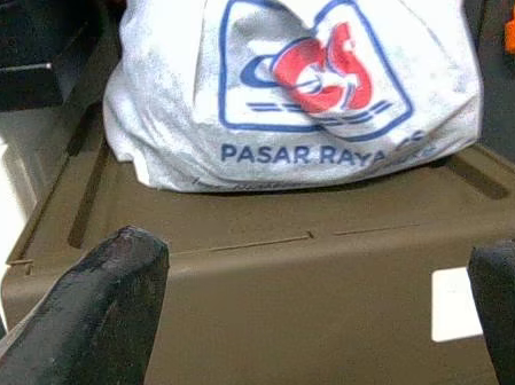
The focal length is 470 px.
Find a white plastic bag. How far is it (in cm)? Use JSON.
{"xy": [294, 75], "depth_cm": 33.6}
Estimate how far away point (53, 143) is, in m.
0.457
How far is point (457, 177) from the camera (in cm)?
40.3
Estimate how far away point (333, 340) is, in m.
0.304
